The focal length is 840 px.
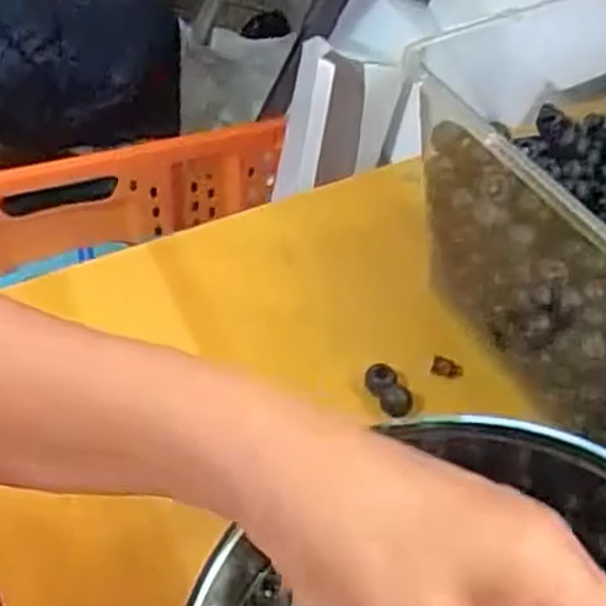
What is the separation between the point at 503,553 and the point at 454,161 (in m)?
0.215

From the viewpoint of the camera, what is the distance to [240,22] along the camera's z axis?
54.06 inches

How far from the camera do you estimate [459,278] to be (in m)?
0.416

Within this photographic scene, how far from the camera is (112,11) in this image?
0.863 m

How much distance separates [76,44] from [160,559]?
0.661 meters

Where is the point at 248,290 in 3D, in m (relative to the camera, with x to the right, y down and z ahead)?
(-0.032, -0.008, 0.498)

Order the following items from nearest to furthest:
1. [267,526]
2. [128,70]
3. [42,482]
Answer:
[267,526]
[42,482]
[128,70]

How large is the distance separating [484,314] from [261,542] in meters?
0.191

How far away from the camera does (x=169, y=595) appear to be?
35.2cm

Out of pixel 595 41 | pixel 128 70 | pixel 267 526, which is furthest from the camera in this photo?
pixel 128 70

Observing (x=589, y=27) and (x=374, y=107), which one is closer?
(x=589, y=27)

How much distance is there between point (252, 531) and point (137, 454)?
41 millimetres

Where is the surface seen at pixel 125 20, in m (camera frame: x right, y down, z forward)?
(-0.191, -0.304, 0.870)

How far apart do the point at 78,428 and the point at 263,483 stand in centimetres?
6.3

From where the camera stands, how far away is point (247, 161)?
92.6cm

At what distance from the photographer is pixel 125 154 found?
900 millimetres

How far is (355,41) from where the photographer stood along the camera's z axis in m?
0.840

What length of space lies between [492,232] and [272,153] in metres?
0.580

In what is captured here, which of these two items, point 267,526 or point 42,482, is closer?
point 267,526

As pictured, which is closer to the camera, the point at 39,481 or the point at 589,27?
the point at 39,481

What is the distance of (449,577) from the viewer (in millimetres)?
235

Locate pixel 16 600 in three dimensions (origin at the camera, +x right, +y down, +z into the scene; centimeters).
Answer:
(-11.6, 11.9, 34.9)

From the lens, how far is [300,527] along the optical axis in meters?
0.237
